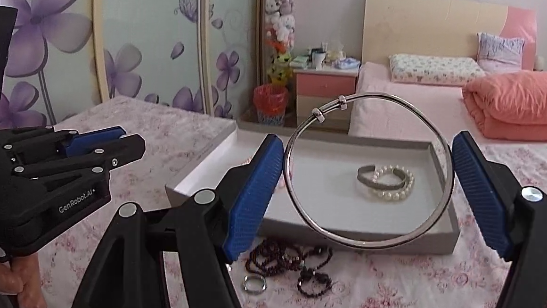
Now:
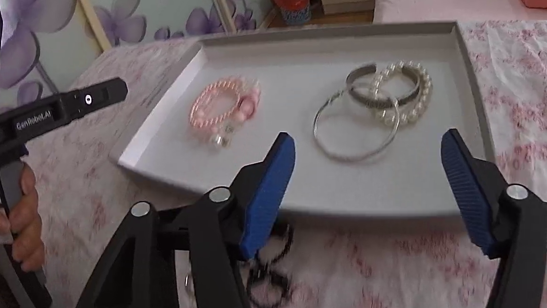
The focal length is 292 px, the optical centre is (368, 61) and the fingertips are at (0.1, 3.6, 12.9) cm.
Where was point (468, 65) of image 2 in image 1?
[439, 171]
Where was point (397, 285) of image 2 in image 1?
[400, 282]
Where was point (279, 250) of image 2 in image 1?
[322, 261]
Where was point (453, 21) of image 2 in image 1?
[428, 141]
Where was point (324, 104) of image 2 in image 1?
[339, 184]
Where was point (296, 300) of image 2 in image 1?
[334, 291]
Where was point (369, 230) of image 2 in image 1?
[380, 250]
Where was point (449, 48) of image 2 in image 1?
[425, 159]
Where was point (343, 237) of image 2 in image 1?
[362, 255]
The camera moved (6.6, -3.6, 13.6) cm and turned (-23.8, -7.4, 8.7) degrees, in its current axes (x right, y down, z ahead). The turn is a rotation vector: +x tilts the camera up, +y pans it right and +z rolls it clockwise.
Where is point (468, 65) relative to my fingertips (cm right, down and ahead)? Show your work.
In image 1: (439, 171)
Lens distortion: too large to triangulate
Depth by eye ≈ 24.3 cm
Right of the camera ≈ 8.6 cm
Down from the camera ≈ 0.3 cm
From the fingertips = (right, down, depth) - fingertips = (8.6, 0.3, 24.3) - (0.1, 3.6, 12.9) = (8.5, -3.3, 11.4) cm
Between the fingers? no
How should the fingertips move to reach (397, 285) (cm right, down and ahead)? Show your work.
In image 1: (400, 282)
Lens distortion: too large to triangulate
Depth by eye ≈ 13.1 cm
Right of the camera ≈ 1.7 cm
Down from the camera ≈ 12.9 cm
From the fingertips = (right, down, depth) - fingertips = (1.7, 12.9, 13.1) - (0.1, 3.6, 12.9) = (1.6, 9.3, 0.2) cm
Between the fingers? no
